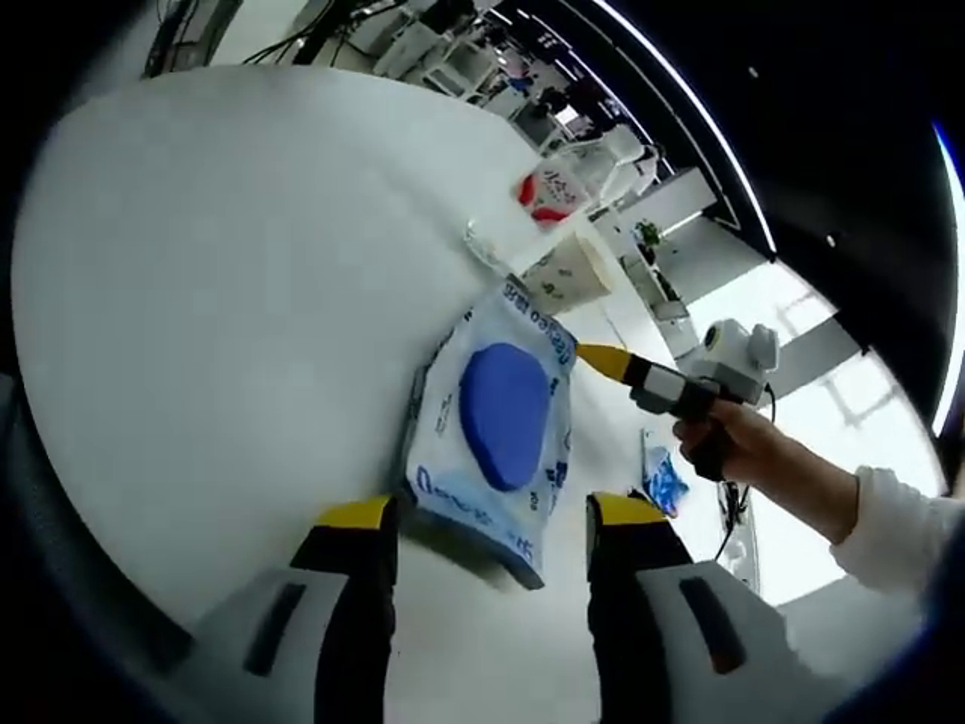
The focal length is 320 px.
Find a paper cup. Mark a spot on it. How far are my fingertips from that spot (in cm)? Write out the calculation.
Where the fingertips would meet: at (485, 480), depth ≈ 12.4 cm
Paper cup: at (570, 278), depth ≈ 25.7 cm
Forward = object depth − fingertip depth = 25.7 − 12.4 = 13.3 cm
Right of the fingertips ≈ 6.9 cm
Down from the fingertips ≈ -11.8 cm
Total distance = √(forward² + right² + down²) = √(13.3² + 6.9² + (-11.8)²) = 19.1 cm
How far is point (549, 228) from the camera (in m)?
0.244
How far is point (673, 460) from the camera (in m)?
0.524
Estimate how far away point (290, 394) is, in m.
0.114
